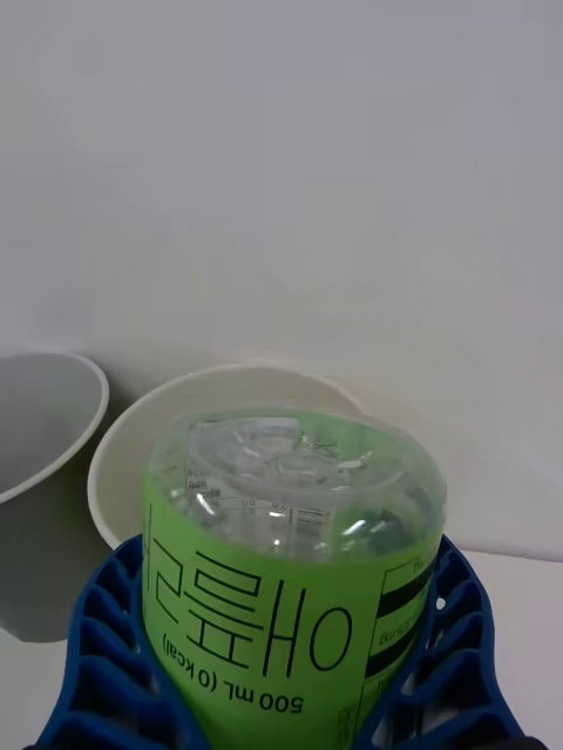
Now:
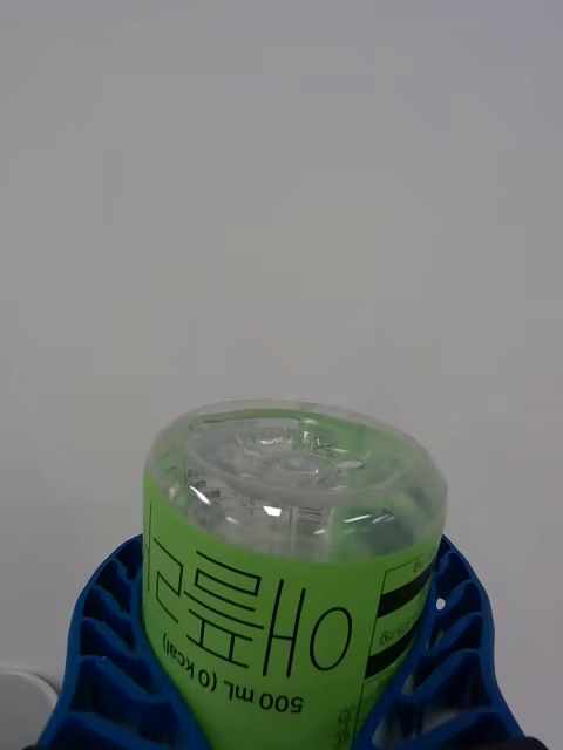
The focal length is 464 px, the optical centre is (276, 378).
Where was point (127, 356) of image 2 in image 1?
out of view
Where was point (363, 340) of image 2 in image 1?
out of view
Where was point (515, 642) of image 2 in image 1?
[515, 276]
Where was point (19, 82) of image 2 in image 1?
out of view
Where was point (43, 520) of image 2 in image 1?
[40, 179]
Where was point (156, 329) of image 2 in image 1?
out of view
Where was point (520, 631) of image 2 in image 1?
[522, 264]
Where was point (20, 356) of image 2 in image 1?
out of view
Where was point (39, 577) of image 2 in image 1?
[47, 244]
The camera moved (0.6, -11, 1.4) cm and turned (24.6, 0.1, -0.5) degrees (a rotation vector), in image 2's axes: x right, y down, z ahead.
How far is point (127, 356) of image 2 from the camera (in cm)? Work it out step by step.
In image 1: out of view, so can't triangulate
Depth ≈ 35.3 cm
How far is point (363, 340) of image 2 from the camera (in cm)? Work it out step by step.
In image 1: out of view, so can't triangulate
Depth ≈ 32.3 cm
